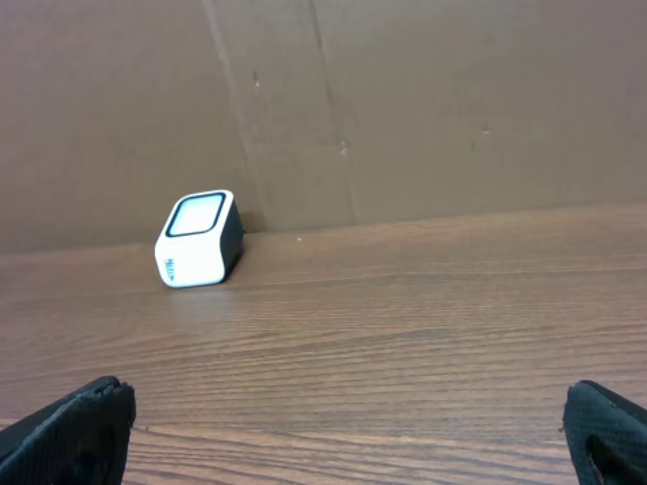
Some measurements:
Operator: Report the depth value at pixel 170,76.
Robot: Around 63.7 centimetres
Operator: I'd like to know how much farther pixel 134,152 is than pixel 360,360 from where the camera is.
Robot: Around 34.1 centimetres
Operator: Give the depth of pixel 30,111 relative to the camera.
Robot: Around 75.1 centimetres
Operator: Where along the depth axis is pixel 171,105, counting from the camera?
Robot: Around 66.0 centimetres
